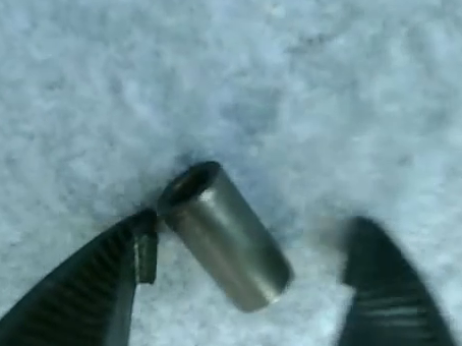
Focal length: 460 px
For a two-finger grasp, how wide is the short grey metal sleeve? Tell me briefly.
My estimate is 1.7 centimetres.

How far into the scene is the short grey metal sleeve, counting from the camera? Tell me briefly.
About 10.2 centimetres from the camera.

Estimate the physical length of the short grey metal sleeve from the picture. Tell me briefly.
Around 3.7 centimetres, longest side.

